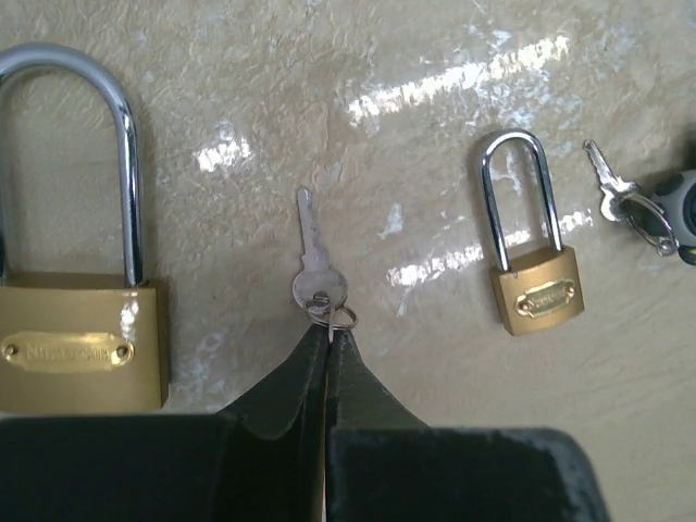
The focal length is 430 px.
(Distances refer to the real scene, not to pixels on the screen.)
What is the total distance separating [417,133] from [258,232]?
0.064 metres

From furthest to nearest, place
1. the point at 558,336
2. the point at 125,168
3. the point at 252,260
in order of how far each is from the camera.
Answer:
1. the point at 558,336
2. the point at 252,260
3. the point at 125,168

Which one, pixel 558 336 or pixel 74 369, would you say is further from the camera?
pixel 558 336

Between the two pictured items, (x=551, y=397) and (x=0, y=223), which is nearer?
(x=0, y=223)

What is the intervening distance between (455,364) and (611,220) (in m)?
0.082

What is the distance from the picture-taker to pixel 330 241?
15.0cm

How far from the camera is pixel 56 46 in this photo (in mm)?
122

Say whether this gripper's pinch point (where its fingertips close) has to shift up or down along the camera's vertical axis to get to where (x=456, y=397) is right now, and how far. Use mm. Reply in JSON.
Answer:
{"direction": "down", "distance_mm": 31}

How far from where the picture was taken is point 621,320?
17.4cm

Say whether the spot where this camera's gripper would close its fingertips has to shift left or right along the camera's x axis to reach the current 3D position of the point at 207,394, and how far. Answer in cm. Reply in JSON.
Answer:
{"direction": "left", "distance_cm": 4.8}

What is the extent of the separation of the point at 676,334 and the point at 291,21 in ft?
0.642

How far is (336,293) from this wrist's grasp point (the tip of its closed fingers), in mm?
15

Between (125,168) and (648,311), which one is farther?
(648,311)

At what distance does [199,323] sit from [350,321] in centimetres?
5.5

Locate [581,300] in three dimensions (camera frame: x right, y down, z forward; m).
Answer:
(0.084, 0.013, 0.157)

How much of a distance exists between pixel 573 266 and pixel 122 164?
15.6 centimetres

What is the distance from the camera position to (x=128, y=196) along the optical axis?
0.429 feet

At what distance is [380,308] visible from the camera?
0.524ft

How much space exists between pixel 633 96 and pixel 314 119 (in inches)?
4.45

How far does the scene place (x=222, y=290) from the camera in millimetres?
151

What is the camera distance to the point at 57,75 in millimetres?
126

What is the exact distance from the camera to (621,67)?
0.145m

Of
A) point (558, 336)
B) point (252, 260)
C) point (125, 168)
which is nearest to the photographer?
point (125, 168)

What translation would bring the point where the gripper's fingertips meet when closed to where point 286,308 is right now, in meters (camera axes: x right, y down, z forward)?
(-0.017, -0.008, 0.007)

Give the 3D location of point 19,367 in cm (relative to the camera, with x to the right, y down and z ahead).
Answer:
(-10.8, 3.3, 13.5)

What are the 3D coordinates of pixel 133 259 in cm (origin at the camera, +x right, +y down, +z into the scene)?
(-7.1, -0.2, 13.6)

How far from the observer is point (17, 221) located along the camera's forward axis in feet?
0.445
